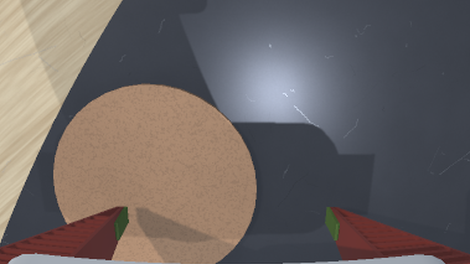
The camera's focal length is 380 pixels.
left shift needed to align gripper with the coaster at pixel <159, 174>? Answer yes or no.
Yes.
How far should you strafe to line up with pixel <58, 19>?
0.082 m to the left.
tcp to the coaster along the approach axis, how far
0.009 m.
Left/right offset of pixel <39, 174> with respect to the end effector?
0.099 m to the left.
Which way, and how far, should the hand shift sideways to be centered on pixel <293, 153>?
0.032 m to the right.
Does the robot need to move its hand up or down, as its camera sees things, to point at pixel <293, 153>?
Up.
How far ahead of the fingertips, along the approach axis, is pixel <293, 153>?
0.013 m.
